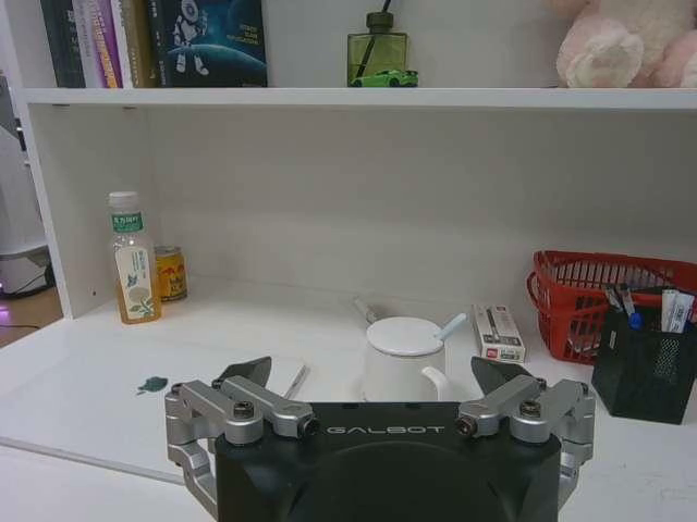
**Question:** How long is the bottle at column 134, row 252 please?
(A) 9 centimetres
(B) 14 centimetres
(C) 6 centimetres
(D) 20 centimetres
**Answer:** D

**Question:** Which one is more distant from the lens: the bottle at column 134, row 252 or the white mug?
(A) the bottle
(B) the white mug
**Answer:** A

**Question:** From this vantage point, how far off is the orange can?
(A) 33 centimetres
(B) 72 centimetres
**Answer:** B

